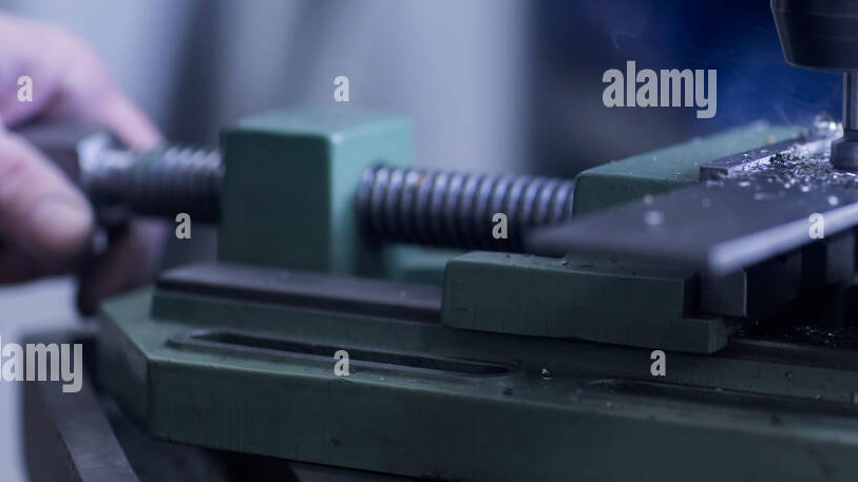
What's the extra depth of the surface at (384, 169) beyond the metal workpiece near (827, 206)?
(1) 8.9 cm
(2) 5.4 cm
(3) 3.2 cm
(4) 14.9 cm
(4)
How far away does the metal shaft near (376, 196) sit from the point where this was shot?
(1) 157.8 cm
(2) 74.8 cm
(2)
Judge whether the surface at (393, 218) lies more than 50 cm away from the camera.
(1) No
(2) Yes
(2)
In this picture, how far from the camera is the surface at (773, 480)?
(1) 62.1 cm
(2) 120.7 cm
(1)
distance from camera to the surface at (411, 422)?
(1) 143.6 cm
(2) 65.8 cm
(2)
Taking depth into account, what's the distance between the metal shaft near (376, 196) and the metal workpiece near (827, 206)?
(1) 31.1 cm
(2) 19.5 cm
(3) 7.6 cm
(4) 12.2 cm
(2)
